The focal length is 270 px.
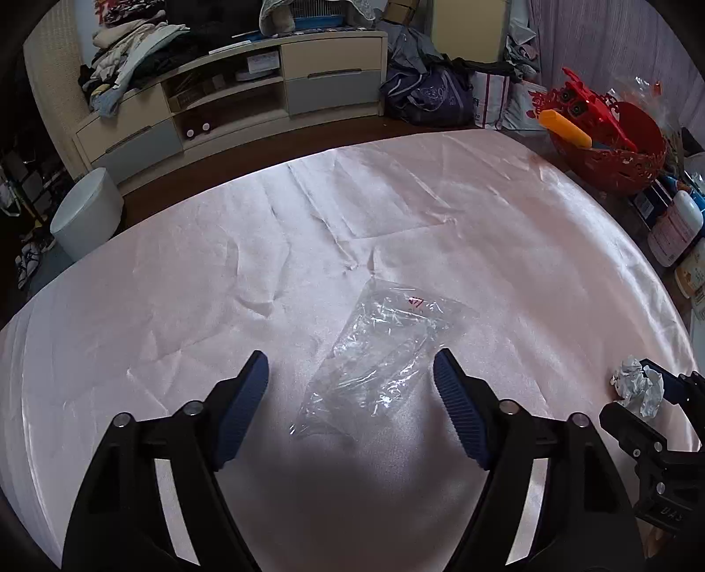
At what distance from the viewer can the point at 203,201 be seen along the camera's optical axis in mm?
211

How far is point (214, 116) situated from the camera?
97.5 centimetres

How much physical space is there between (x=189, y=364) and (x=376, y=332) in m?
0.110

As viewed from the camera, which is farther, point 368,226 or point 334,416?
point 368,226

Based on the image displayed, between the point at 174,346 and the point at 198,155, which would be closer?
the point at 174,346

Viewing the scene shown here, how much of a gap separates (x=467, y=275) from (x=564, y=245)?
0.366 feet

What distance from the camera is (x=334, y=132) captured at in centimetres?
108.9

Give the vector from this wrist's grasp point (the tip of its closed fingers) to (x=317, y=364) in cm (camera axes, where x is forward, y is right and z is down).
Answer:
(0.3, -1.8, 0.7)

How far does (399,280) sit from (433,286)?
2.1cm

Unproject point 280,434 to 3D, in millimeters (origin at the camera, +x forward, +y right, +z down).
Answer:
(113, -35, 74)

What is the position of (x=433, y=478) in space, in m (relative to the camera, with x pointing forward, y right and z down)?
(0.100, 0.038, 0.093)

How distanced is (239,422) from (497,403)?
0.287ft

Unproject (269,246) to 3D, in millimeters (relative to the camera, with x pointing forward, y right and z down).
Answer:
(178, -57, -25)

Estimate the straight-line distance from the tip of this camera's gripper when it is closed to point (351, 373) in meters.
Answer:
0.011

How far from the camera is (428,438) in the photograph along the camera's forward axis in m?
0.111

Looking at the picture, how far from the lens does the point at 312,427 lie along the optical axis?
0.116 m

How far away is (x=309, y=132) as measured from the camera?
43.00 inches

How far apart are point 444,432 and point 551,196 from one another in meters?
0.246

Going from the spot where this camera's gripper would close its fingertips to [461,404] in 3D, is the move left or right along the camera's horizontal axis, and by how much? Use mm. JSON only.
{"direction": "right", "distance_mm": 39}

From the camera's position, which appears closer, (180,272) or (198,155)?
(180,272)

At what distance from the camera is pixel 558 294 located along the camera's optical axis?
154 millimetres

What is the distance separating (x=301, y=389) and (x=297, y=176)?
179 millimetres

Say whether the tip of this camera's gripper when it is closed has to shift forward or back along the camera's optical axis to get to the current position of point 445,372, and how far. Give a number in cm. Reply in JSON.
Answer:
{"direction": "back", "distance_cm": 2.5}

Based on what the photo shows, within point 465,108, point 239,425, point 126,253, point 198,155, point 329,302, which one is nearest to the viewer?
point 239,425

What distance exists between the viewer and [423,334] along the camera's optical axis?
0.467ft

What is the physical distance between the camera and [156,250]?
0.589ft

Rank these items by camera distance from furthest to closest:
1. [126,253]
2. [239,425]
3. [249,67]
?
[249,67] → [126,253] → [239,425]
